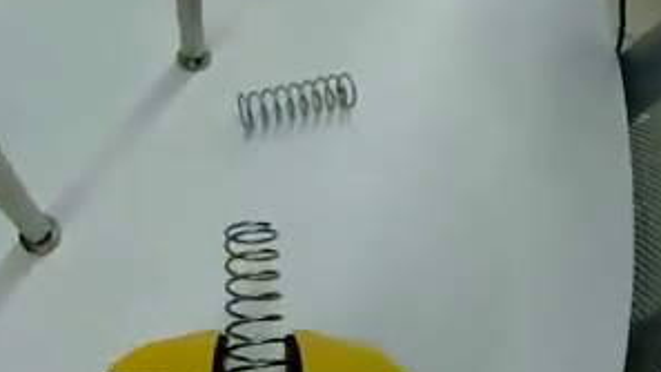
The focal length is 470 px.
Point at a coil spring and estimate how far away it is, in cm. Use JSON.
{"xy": [317, 96], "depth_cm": 21.6}
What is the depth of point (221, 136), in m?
0.201
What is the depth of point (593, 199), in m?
0.187
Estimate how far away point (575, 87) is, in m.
0.236
